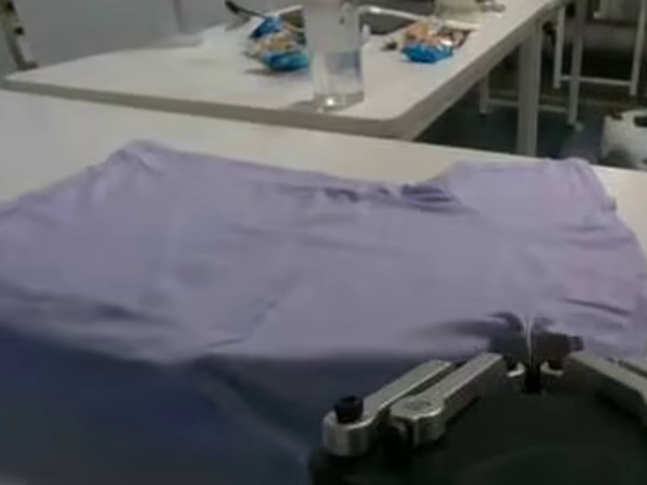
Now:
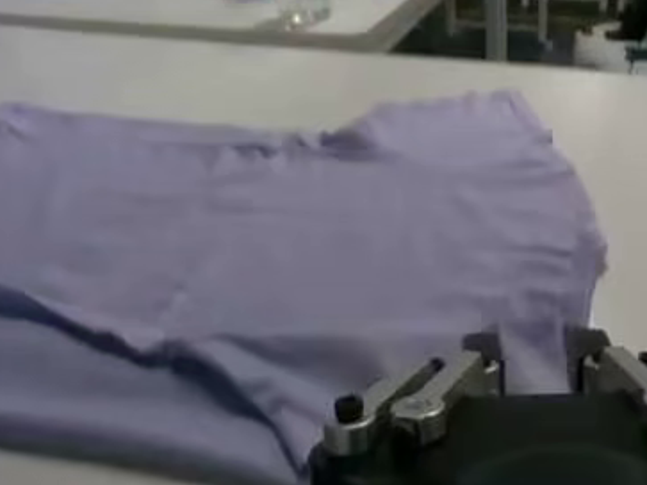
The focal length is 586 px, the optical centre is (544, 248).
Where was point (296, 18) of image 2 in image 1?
[330, 101]
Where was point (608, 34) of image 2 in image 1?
[637, 121]
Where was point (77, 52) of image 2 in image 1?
[110, 125]
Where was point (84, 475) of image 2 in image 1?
out of view
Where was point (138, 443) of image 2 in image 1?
out of view
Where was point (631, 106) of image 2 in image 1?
out of view
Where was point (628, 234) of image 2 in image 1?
out of view
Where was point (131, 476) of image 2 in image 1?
out of view
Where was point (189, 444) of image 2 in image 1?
out of view
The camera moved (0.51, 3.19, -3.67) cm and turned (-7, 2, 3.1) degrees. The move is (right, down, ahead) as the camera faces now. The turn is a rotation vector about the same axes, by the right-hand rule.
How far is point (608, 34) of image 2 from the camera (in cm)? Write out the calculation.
Match in image 1: (637, 121)
Lens distortion: small
With the camera's turn undone = (637, 121) rotated by (7, -2, -3.1) degrees = (610, 40)
Disparity in y = 40 - 34 = 6 px, too small to triangulate
Estimated depth ~ 242.2 cm
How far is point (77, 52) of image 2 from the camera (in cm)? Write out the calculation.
Match in image 1: (110, 125)
Lens distortion: small
With the camera's turn undone = (110, 125) rotated by (7, -2, -3.1) degrees = (54, 69)
Disparity in x = 54 - 77 = -23 px
Pixels from centre = 54 - 544 = -490 px
Depth = (focal length * move right - pixels from centre * move ahead) / disparity = (586 * 0.51 - (-490) * (-3.67)) / (-23) = (298.86 - 1798.3) / (-23) = -1499.44 / (-23) = 65.2 cm
